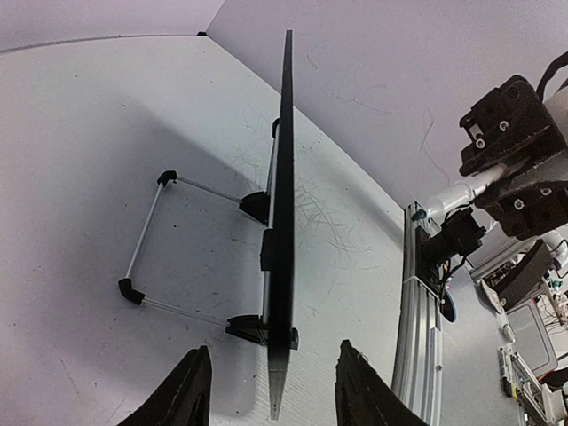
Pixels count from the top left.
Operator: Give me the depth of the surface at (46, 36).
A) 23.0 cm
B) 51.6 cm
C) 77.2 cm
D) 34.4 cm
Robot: D)
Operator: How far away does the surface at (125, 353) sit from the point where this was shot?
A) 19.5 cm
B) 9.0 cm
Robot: A)
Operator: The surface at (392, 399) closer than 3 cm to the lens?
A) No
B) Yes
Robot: A)
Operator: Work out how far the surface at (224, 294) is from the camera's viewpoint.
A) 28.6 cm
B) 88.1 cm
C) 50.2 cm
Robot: A)
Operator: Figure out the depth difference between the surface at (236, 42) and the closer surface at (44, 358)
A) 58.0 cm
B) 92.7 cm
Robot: A)
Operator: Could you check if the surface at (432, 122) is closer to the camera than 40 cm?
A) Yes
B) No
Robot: B)
